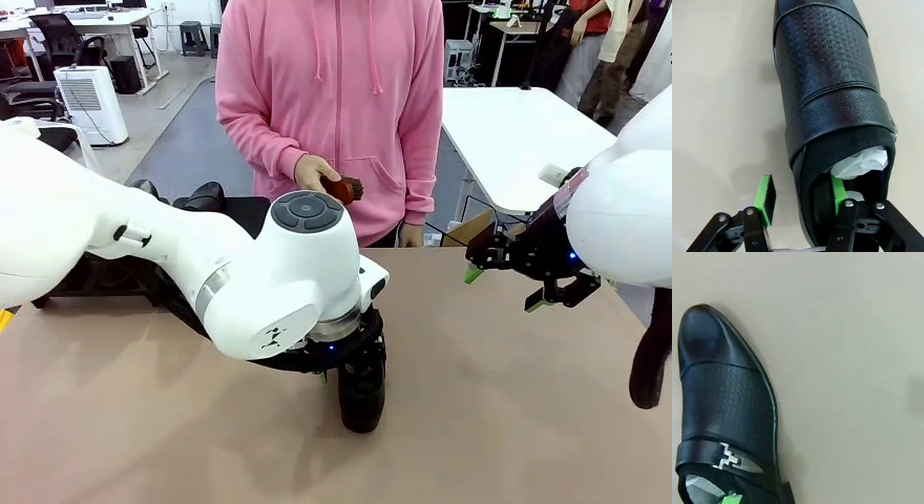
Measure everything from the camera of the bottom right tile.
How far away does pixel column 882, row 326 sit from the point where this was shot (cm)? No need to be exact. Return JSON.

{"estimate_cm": 32}

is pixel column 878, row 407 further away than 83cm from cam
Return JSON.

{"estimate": false}

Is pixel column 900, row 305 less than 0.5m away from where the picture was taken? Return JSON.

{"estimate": true}

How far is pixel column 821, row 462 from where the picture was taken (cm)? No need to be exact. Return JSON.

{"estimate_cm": 37}

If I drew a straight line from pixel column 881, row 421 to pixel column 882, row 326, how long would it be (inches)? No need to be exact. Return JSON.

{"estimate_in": 3}

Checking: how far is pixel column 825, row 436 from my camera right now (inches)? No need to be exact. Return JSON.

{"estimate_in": 14}

